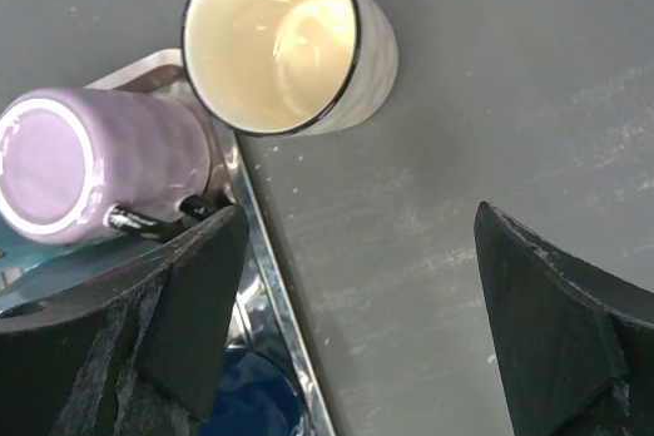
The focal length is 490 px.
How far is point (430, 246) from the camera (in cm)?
28.7
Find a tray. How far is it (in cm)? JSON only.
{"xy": [266, 325], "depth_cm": 31.8}
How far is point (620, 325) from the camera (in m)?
0.067
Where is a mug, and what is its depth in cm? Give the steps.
Location: (88, 164)
Endpoints: (99, 90), (99, 238)
Apparent size = 238 - 90 = 148 px
Physical size: about 8.0 cm
Depth = focal length * physical size / apparent size = 490 * 8.0 / 148 = 26.5 cm
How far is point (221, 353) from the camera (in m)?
0.123
